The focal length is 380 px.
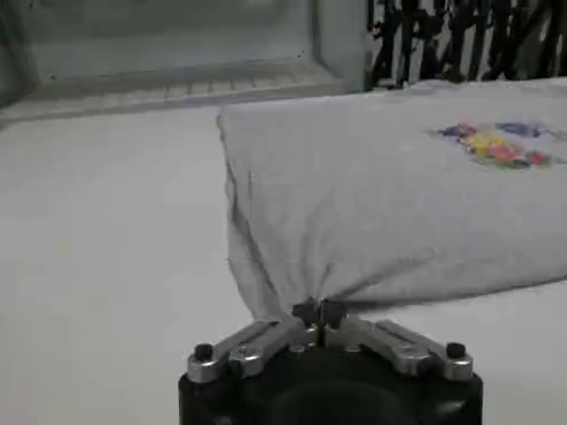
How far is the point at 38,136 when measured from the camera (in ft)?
1.945

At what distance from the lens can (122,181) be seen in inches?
17.64

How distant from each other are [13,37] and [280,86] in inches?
32.71

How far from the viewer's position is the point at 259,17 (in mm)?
1272

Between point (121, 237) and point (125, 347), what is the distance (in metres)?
0.131

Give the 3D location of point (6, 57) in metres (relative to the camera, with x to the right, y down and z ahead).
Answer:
(-0.814, -0.456, 1.142)

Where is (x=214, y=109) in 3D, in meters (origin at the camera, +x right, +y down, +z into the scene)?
(-0.118, -0.177, 0.661)

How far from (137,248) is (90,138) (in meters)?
0.322

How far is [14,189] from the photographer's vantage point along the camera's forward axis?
446 millimetres

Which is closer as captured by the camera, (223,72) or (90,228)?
(90,228)

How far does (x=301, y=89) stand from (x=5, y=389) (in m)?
0.928

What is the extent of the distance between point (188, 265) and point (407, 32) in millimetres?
1104

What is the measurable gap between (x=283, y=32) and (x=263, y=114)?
835mm

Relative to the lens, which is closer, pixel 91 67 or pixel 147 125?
pixel 147 125

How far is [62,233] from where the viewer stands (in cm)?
36.3

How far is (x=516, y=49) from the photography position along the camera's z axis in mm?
1357

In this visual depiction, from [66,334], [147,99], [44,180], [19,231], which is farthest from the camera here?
[147,99]

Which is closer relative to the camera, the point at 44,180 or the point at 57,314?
the point at 57,314

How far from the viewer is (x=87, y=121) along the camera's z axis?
64.2cm

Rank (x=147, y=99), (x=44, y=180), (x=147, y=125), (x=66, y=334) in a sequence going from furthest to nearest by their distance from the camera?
(x=147, y=99) → (x=147, y=125) → (x=44, y=180) → (x=66, y=334)

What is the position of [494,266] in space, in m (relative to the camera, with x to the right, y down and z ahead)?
(0.163, 0.042, 0.288)

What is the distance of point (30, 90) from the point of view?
1.208 m

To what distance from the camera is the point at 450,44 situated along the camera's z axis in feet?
3.828
